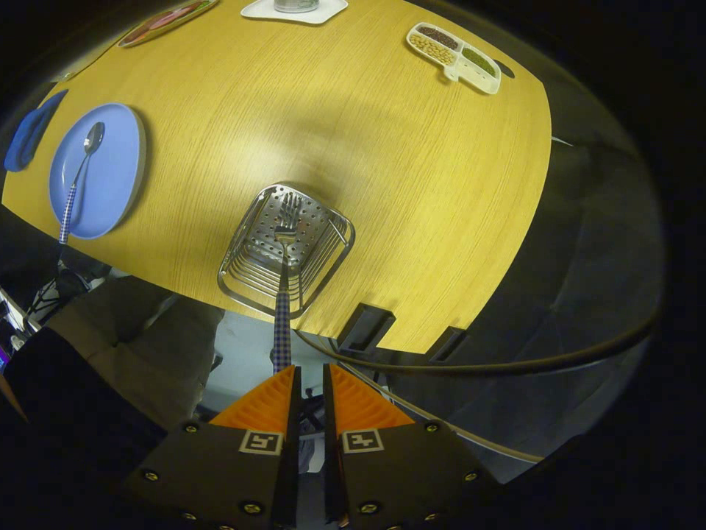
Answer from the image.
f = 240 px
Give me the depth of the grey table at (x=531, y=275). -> not in view
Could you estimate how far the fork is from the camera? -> 24.8 cm
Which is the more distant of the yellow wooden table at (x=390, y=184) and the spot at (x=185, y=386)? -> the spot at (x=185, y=386)
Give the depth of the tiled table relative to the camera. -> can't see any tiled table
